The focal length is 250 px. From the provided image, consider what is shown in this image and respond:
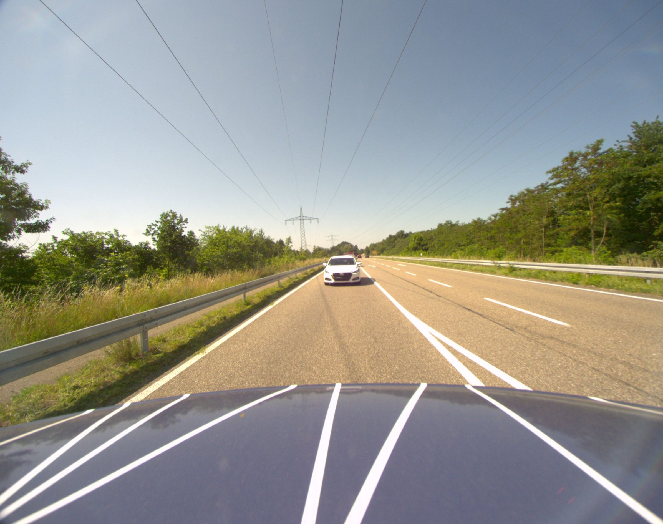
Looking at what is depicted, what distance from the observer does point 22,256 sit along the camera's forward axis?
11779 mm

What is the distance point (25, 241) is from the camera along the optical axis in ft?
38.8

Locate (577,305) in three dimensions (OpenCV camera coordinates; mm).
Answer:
(6899, 1206, 6889)

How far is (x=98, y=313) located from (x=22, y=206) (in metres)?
9.03

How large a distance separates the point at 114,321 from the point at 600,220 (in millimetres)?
27823

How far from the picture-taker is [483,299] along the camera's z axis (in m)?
8.22

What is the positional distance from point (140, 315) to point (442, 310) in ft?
29.1

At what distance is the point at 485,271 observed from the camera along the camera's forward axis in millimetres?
16121

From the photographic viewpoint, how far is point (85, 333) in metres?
6.13

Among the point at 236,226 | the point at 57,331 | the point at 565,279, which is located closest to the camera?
the point at 57,331

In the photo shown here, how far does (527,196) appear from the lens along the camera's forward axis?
27.6m

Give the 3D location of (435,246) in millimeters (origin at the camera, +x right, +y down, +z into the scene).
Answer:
(22737, -3438, 54311)

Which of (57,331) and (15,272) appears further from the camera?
(15,272)

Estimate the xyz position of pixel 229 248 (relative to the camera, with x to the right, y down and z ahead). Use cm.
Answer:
(-771, -104, 1949)

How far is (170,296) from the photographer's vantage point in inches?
394

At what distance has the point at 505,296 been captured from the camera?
338 inches

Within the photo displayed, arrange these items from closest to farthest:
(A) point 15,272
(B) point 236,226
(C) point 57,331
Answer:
(C) point 57,331 → (A) point 15,272 → (B) point 236,226

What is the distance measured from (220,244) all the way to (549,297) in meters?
17.8

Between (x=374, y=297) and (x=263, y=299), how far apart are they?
411cm

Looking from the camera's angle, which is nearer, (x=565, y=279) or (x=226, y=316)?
(x=226, y=316)

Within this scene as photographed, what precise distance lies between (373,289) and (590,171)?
19.6 m

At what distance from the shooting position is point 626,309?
621 cm
